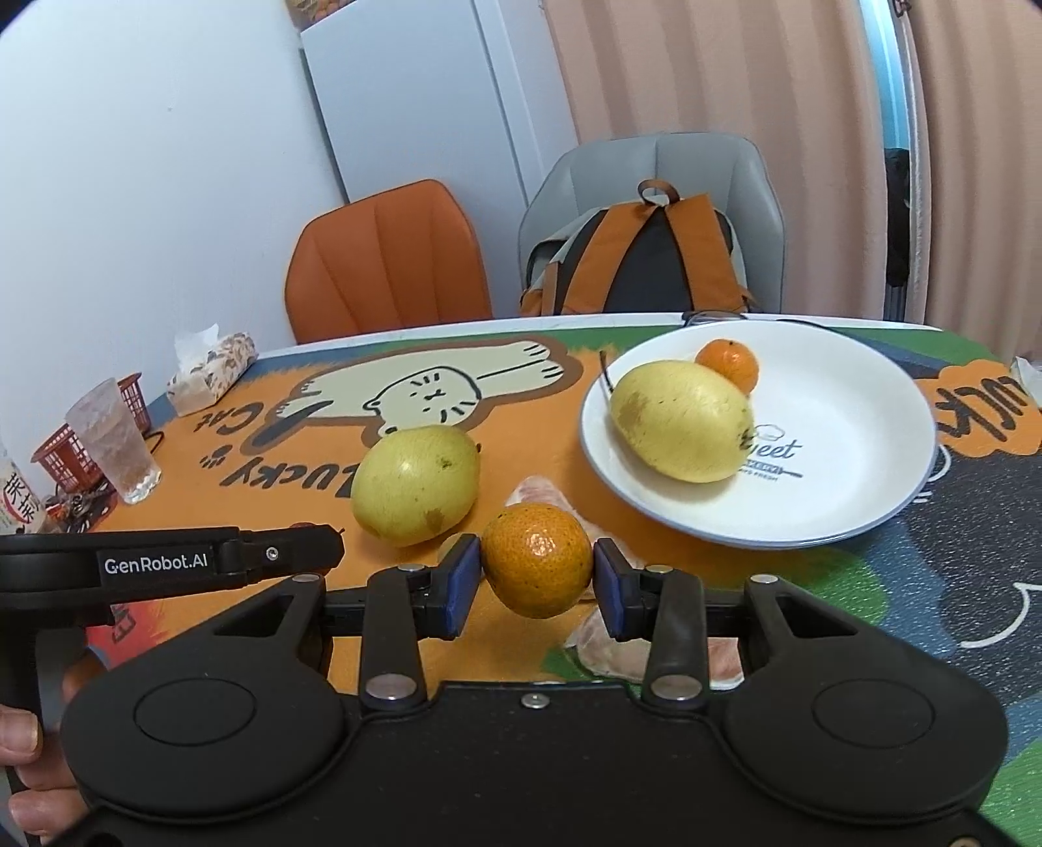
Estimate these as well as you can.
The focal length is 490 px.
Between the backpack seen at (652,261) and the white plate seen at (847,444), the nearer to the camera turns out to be the white plate.
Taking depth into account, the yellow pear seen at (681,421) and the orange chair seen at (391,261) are 39.5 in apart.
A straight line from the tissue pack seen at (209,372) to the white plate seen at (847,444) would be 27.5 in long.
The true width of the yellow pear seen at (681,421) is 3.1 in.
